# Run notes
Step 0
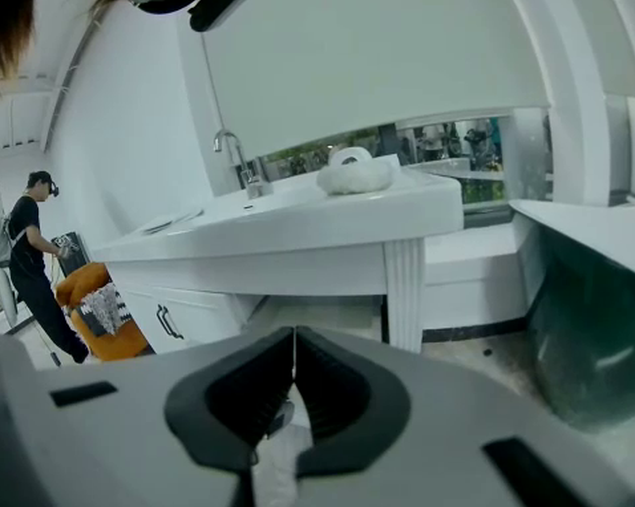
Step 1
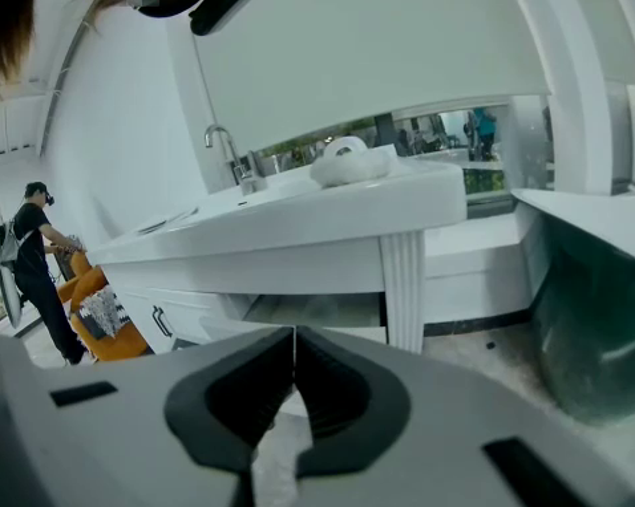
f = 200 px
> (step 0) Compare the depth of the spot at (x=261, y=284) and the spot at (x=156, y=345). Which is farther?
The spot at (x=156, y=345)
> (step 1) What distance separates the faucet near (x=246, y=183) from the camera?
0.66 m
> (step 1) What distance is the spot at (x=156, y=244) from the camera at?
0.28 m
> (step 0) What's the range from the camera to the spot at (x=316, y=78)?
0.65 m
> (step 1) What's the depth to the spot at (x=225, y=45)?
0.58 m
